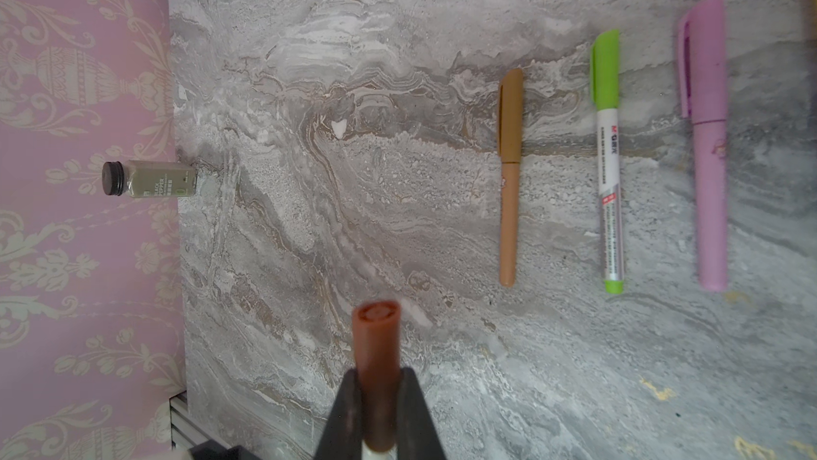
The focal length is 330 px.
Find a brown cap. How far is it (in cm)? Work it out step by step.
Position in the image: (375, 318)
Opposite edges: (358, 376), (399, 376)
Size in pixels = 399 − 358 = 41 px
Real size ≈ 1.0 cm
Distance from the camera = focal length × real size / size in pixels = 330 × 1.0 / 41 = 8.0 cm
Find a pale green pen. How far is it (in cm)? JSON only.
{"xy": [606, 43], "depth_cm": 18.8}
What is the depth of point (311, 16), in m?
0.349
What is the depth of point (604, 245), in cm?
19.9
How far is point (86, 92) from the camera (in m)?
0.519
